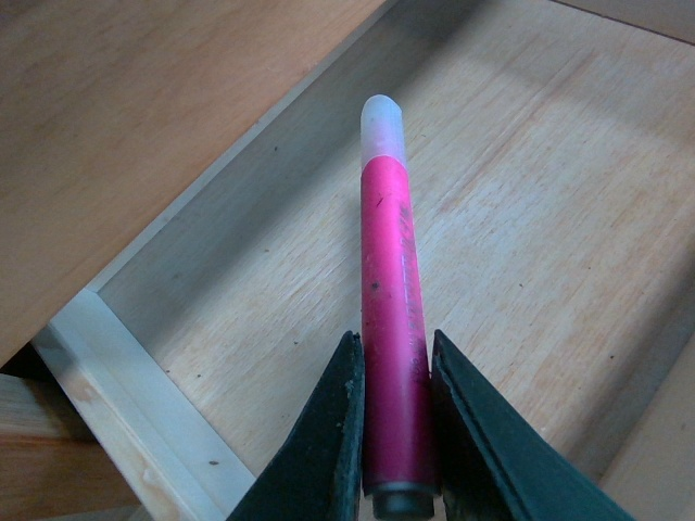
Prompt: depth of the pale drawer floor at pixel (521, 217) relative to the surface at (8, 287), how much more
Roughly is fine. Use a full sentence.
Response: Depth-wise, the pale drawer floor at pixel (521, 217) exceeds the surface at (8, 287) by 11 centimeters.

Prompt: Find the distance between the marker at pixel (388, 293) and the camera. Roughly is fine. Use a full sentence.
Response: The marker at pixel (388, 293) lies at roughly 11 centimeters from the camera.

Prompt: How far into the scene is the surface at (489, 268), counting from the camera? Roughly is fine. Use a full sentence.
Response: The distance between the lens and the surface at (489, 268) is 21 centimeters.

Prompt: Depth of the surface at (608, 246) from the viewer? Roughly is fine. Use a full sentence.
Response: The surface at (608, 246) has a depth from the camera of 21 centimeters.

Prompt: What depth does the camera see the surface at (533, 107) at? Roughly is fine. Use a full sentence.
Response: The camera depth at the surface at (533, 107) is 25 centimeters.

Prompt: Nearer to camera: the surface at (111, 220), or the surface at (269, 223)? Use a full sentence.
Response: Of the surface at (111, 220) and the surface at (269, 223), nearest the camera position is the surface at (111, 220).

Prompt: what's the real distance the marker at pixel (388, 293) to the surface at (533, 107)
Roughly is fine. Use a full sentence.
Response: The straight-line distance between the marker at pixel (388, 293) and the surface at (533, 107) is 20 centimeters.

Prompt: Give the depth of the surface at (286, 455) relative to the camera. Roughly is fine. Use a full sentence.
Response: The distance from the camera to the surface at (286, 455) comes out to 6 centimeters.

